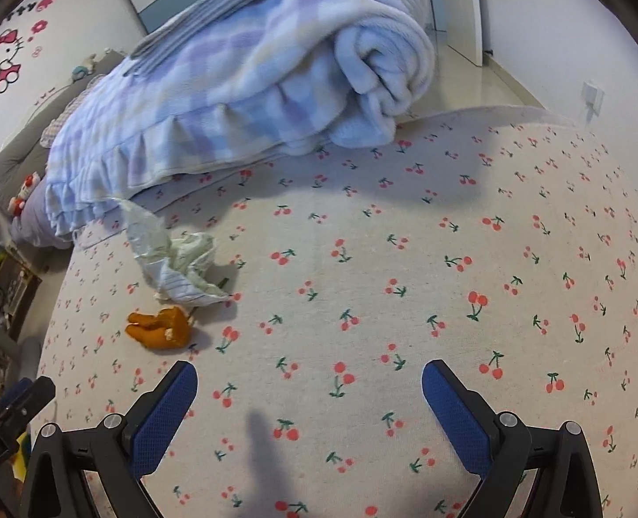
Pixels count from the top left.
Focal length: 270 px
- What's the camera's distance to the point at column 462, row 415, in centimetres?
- 7.0 centimetres
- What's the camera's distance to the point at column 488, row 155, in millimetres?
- 198 millimetres
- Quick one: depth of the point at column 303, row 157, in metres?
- 0.239 metres
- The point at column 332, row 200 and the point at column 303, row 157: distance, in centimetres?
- 6.5 centimetres
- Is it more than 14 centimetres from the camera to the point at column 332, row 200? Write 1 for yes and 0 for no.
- 1
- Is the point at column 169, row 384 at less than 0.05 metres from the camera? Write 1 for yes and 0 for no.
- 0
